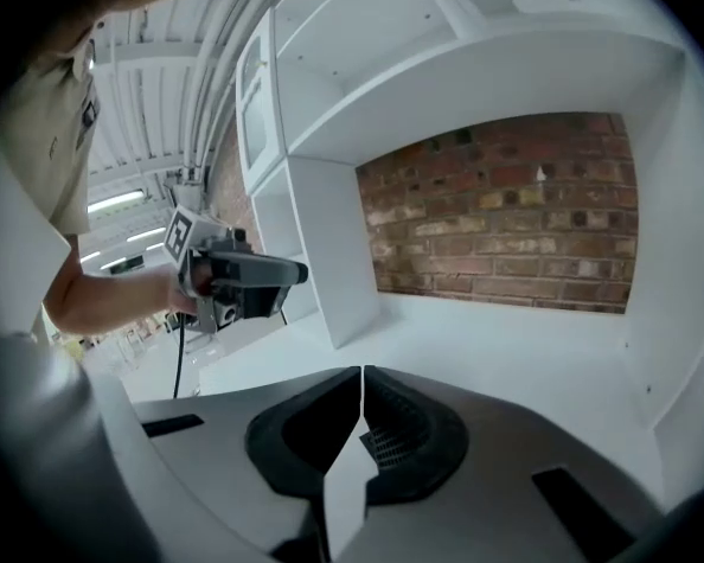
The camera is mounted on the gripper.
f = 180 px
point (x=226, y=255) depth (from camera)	16.2 centimeters
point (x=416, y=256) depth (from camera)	55.2 centimeters
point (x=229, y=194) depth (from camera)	175.2 centimeters
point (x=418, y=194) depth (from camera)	47.6 centimeters
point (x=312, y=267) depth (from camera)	41.0 centimeters
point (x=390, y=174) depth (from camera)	51.1 centimeters
